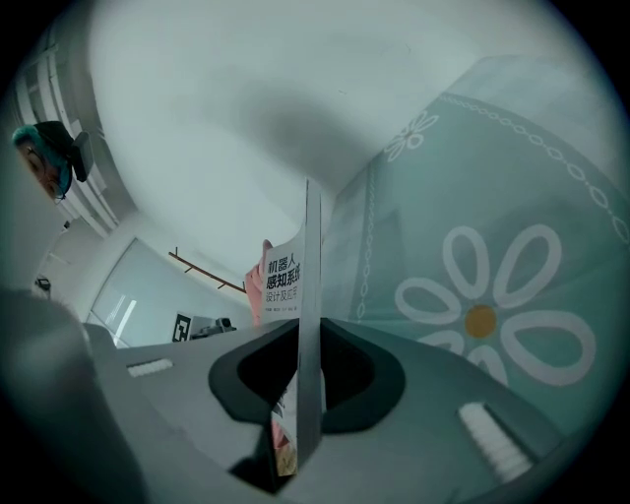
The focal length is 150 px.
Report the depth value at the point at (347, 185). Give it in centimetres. 46.3 cm
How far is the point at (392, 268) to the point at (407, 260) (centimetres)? 2.3 cm
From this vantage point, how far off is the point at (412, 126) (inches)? 9.9 in
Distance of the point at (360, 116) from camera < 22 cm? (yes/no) no
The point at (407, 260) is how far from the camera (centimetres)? 15.9 cm
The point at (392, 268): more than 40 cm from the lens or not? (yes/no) no
